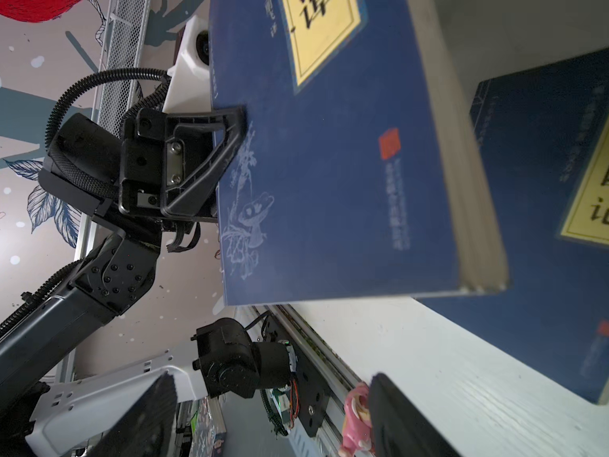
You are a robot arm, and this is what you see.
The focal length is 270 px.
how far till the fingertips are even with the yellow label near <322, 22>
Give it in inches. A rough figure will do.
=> About 2in.
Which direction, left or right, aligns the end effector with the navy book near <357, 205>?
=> It's right for the navy book near <357, 205>.
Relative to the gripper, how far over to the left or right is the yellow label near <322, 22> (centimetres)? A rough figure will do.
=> Roughly 2cm to the right for the yellow label near <322, 22>.
